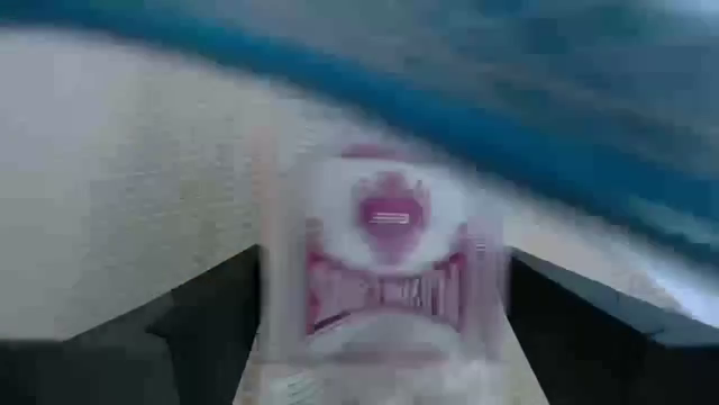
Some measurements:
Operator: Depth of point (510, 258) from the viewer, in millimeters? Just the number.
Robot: 99
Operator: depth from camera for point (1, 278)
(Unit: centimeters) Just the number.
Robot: 10.8
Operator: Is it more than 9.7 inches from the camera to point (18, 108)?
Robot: No
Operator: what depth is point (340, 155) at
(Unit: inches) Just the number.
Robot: 3.3
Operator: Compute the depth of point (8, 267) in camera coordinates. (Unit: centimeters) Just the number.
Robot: 10.9
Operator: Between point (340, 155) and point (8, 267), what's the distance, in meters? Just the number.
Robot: 0.109
